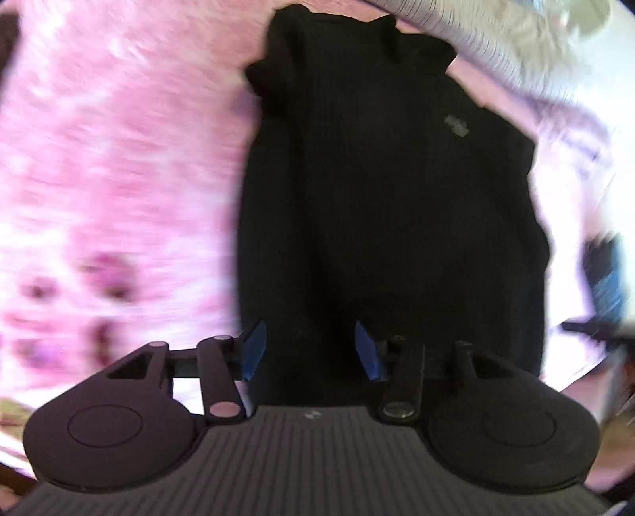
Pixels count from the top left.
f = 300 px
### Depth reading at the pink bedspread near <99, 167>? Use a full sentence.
Looking through the camera, the pink bedspread near <99, 167> is about 18.9 centimeters away.

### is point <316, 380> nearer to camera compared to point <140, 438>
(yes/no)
no

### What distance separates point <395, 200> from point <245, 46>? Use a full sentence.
Point <395, 200> and point <245, 46> sit about 24.6 centimeters from each other.

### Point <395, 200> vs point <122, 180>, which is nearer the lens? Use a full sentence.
Looking at point <395, 200> and point <122, 180>, what sits nearer the lens is point <122, 180>.

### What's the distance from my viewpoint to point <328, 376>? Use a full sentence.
Relative to the camera, point <328, 376> sits at a depth of 19.6 centimeters.

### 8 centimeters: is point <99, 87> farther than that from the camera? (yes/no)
yes

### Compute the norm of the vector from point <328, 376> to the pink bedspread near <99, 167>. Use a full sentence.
As the crow flies, point <328, 376> to the pink bedspread near <99, 167> is 24.4 centimeters.

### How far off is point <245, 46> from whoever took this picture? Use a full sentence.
The estimated depth of point <245, 46> from the camera is 27.4 centimeters.

